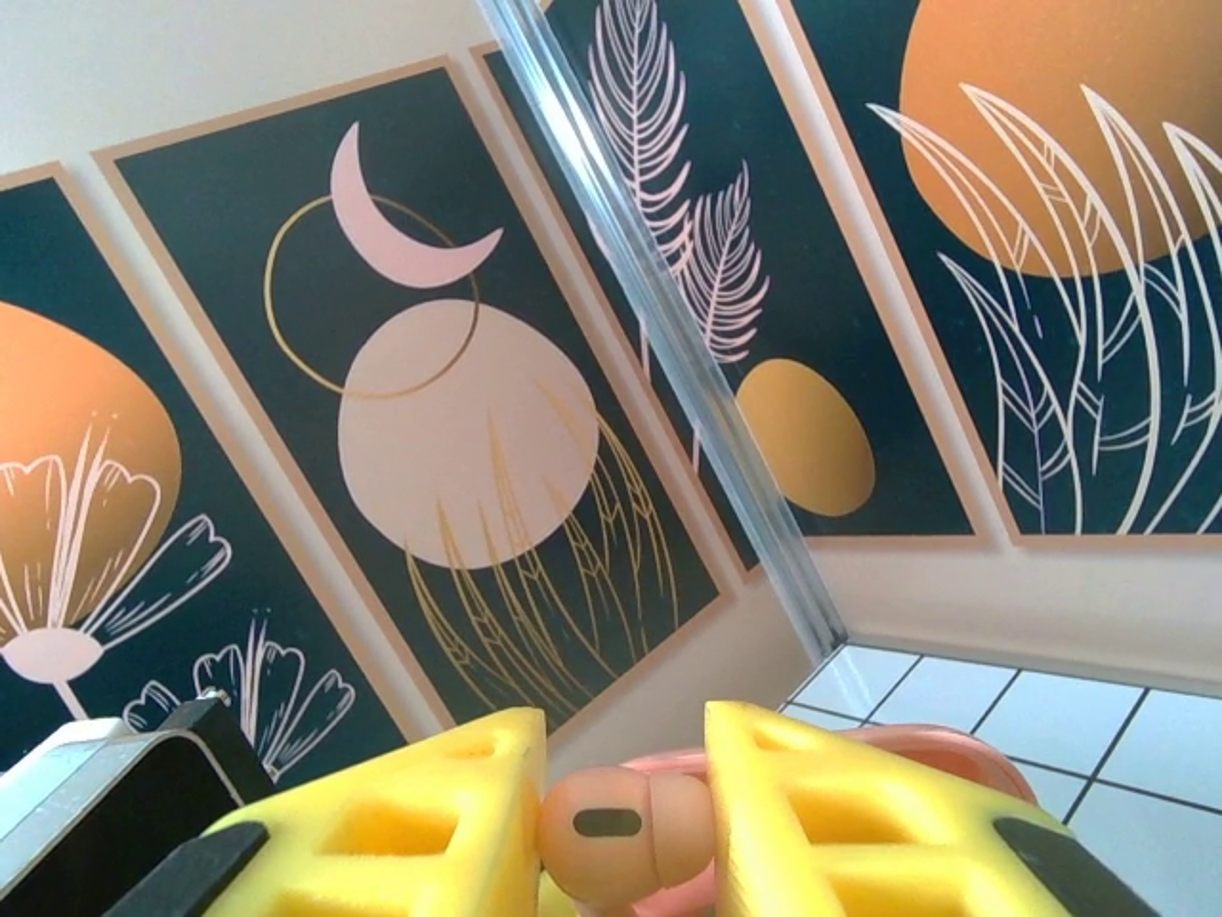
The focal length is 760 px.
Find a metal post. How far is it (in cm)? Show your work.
Pixel: (671, 325)
Edge pixels: (648, 331), (691, 310)
Apparent size = √((691 - 648)² + (331 - 310)²) = 48 px
True size ≈ 5.1 cm
Distance = focal length × true size / apparent size = 760 × 5.1 / 48 = 80.7 cm
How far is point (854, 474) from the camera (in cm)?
74.1
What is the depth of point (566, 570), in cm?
74.6
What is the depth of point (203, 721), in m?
0.123
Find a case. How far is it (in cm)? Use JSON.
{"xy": [919, 742], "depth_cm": 9.4}
